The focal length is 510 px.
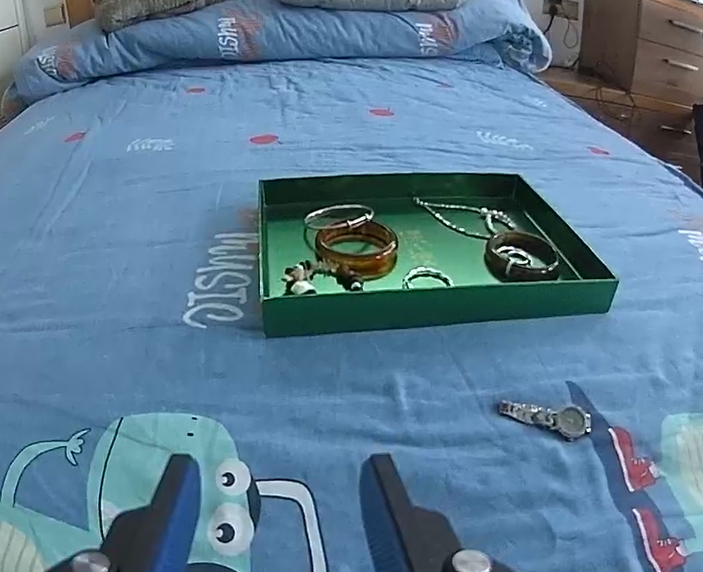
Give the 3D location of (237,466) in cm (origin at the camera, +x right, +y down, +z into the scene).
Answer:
(-6.7, 10.7, 28.5)

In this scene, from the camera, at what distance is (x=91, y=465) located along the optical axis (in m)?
0.279

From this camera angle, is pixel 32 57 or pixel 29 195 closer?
pixel 29 195

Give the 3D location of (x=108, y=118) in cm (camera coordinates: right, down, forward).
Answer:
(-46.9, -34.4, 89.5)

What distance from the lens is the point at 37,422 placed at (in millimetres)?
300

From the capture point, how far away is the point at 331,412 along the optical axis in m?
0.322

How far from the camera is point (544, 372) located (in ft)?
1.153

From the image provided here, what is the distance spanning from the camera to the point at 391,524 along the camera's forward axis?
0.089 m

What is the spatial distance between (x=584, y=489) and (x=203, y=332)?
29.2 centimetres

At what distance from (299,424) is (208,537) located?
0.308 feet

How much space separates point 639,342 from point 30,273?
1.895 feet

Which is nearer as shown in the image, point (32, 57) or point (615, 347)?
point (615, 347)

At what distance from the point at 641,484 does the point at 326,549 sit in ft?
0.681

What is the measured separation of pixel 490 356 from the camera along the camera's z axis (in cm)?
36.5

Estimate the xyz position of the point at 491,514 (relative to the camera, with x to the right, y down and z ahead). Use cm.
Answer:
(8.4, 12.8, 26.5)

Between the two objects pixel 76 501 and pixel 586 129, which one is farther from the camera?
pixel 586 129

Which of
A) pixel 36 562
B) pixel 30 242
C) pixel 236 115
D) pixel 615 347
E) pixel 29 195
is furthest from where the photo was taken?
pixel 236 115

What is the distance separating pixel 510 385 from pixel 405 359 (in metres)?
0.078

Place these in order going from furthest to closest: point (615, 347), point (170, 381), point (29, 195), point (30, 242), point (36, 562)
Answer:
point (29, 195)
point (30, 242)
point (615, 347)
point (170, 381)
point (36, 562)

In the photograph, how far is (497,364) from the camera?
35.8cm

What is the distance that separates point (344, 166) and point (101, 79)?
101.1 cm

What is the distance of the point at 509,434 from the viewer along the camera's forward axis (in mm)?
309

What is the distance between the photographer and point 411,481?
0.281 m
